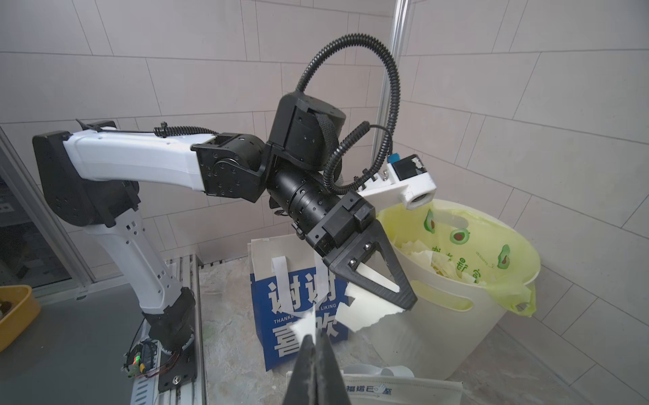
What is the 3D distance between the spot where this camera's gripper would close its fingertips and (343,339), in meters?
0.504

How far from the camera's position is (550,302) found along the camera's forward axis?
508 millimetres

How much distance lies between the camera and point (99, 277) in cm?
68.2

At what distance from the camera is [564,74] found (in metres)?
0.424

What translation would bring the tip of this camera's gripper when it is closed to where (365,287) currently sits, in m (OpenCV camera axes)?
(0.048, 0.014, 0.123)

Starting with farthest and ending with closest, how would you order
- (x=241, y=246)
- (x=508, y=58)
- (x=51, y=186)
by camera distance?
(x=241, y=246), (x=508, y=58), (x=51, y=186)

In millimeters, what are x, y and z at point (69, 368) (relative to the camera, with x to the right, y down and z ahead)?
(-536, 312, 495)

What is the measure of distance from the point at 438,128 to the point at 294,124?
23.15 inches

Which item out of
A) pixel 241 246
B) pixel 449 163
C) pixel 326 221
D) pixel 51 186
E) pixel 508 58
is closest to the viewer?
pixel 326 221

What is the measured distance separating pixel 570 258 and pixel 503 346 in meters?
0.253

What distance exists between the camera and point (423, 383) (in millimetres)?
255

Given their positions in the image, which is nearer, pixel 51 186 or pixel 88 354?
pixel 51 186

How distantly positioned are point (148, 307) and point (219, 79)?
539mm

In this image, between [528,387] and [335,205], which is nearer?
[335,205]

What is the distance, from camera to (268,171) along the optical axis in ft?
0.901

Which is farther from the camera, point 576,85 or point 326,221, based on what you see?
point 576,85

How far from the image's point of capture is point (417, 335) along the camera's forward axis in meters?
0.421

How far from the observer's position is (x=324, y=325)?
49.7cm

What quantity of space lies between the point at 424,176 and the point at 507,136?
438mm

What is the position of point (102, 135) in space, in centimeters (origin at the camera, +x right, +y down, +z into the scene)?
(-26.3, -9.3, 28.3)

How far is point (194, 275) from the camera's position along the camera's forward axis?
28.48 inches

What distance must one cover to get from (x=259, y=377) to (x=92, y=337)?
0.427 metres

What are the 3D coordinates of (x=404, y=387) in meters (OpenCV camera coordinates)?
(0.103, 0.184, 0.259)

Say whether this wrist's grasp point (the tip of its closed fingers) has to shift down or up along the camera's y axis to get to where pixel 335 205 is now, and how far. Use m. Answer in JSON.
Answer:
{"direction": "up", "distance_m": 0.059}

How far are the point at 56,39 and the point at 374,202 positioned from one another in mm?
712

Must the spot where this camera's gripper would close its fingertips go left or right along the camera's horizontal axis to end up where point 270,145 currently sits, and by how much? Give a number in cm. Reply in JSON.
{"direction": "left", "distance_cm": 5.2}

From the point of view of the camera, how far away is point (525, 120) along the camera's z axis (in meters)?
0.486
